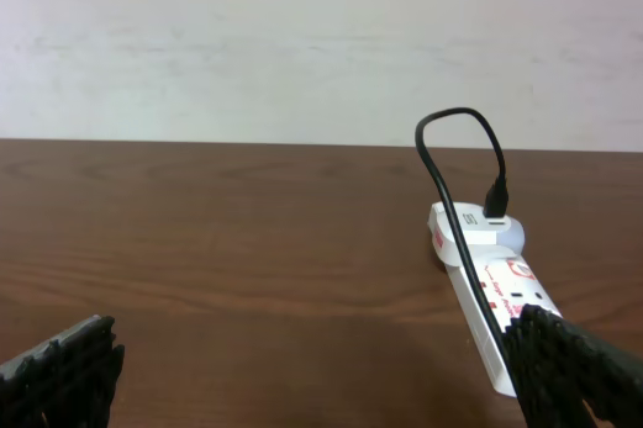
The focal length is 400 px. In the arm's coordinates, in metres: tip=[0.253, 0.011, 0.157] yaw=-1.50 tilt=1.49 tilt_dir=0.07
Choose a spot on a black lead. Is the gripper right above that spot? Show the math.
Black lead: at (496, 199)
Where the gripper would land: below the picture
Offset right in the picture ≈ 0.158 m
Offset up in the picture ≈ 0.223 m
Picture right, in the arm's axes = (cos(yaw), sin(yaw)) = (cos(-1.50), sin(-1.50)) = (0.071, -0.997)
Picture up, in the arm's axes = (-sin(yaw), cos(yaw)) = (0.997, 0.071)
Move = offset right · picture right + offset up · picture up = 0.158 · (0.071, -0.997) + 0.223 · (0.997, 0.071) = (0.234, -0.142) m
Target = tip + move = (0.253, 0.011) + (0.234, -0.142) = (0.487, -0.131) m
Length of the move = √(0.234² + (-0.142)²) = 0.274 m
Lined up (within 0.02 m)? 0.274 ≥ 0.02, so no
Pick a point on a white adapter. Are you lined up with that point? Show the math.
White adapter: at (480, 226)
Where the gripper would land: below the picture
Offset right in the picture ≈ 0.144 m
Offset up in the picture ≈ 0.212 m
Picture right, in the arm's axes = (cos(yaw), sin(yaw)) = (cos(-1.50), sin(-1.50)) = (0.071, -0.997)
Picture up, in the arm's axes = (-sin(yaw), cos(yaw)) = (0.997, 0.071)
Move = offset right · picture right + offset up · picture up = 0.144 · (0.071, -0.997) + 0.212 · (0.997, 0.071) = (0.222, -0.129) m
Target = tip + move = (0.253, 0.011) + (0.222, -0.129) = (0.475, -0.118) m
Length of the move = √(0.222² + (-0.129)²) = 0.257 m
Lined up (within 0.02 m)? 0.257 ≥ 0.02, so no
